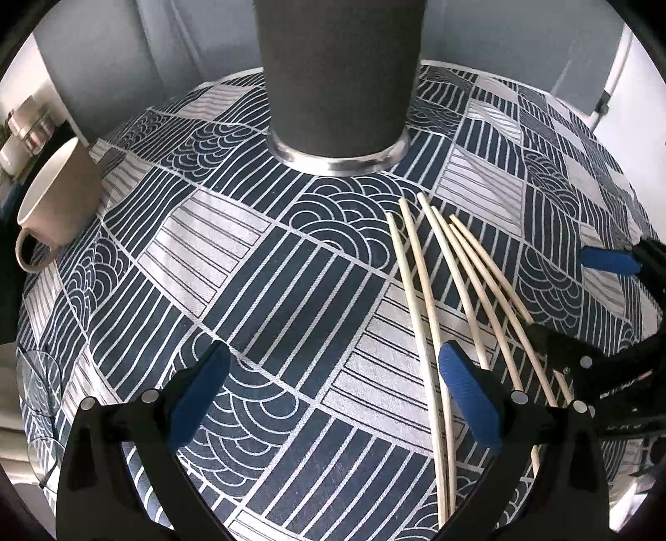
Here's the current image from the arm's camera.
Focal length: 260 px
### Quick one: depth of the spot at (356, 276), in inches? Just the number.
5.4

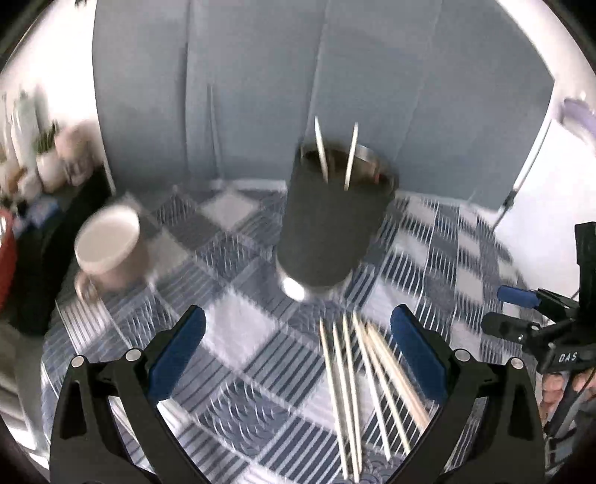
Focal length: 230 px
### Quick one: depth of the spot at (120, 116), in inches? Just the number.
10.3

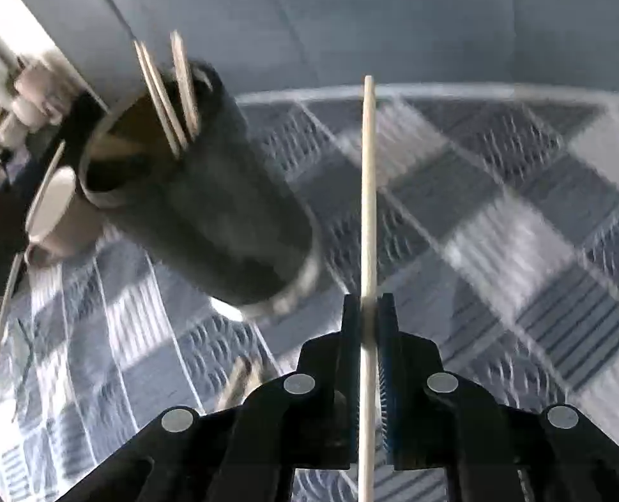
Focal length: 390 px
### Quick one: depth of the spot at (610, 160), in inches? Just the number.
9.8

